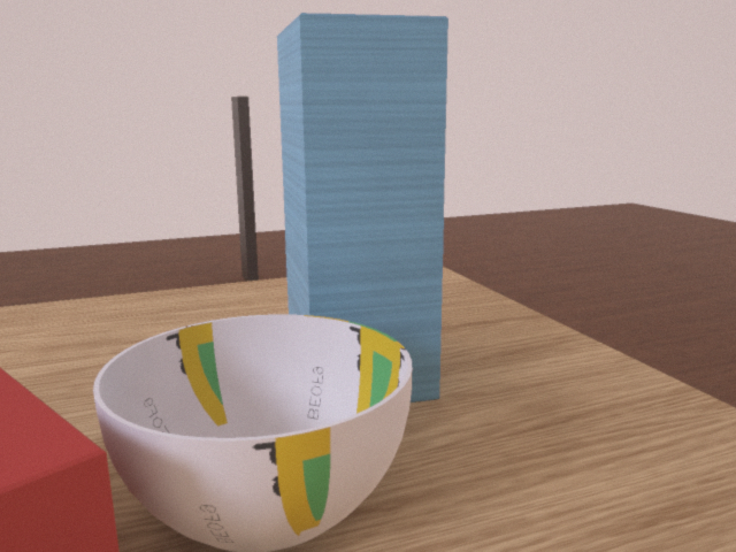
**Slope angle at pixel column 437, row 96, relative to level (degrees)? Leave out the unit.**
90

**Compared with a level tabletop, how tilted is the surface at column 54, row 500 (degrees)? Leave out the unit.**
90

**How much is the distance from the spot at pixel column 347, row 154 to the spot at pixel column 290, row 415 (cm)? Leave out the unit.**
10.2

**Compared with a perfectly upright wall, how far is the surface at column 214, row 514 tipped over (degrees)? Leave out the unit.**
20

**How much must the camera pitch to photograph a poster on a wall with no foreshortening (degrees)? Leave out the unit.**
15

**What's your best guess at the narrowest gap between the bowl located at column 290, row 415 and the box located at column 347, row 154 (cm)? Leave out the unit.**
1.1

